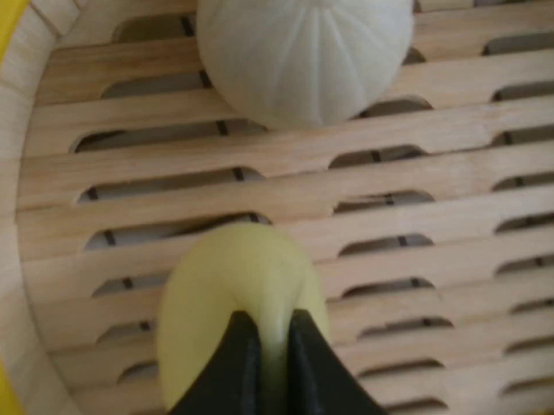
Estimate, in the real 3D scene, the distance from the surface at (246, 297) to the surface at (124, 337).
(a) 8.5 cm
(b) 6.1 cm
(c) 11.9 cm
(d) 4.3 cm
(b)
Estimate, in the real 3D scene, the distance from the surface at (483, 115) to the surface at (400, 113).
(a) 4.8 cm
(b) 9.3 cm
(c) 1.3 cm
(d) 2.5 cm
(d)
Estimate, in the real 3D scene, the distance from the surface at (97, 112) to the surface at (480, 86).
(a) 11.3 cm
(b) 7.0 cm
(a)
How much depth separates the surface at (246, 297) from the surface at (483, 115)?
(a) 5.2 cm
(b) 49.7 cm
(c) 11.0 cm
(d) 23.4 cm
(a)
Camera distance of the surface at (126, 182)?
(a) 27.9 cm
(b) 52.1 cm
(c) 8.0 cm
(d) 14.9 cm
(d)
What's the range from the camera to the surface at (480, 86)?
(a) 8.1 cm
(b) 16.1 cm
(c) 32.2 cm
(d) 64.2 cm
(b)
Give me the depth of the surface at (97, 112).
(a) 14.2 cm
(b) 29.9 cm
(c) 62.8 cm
(a)
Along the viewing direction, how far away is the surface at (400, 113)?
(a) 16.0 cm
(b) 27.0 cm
(a)
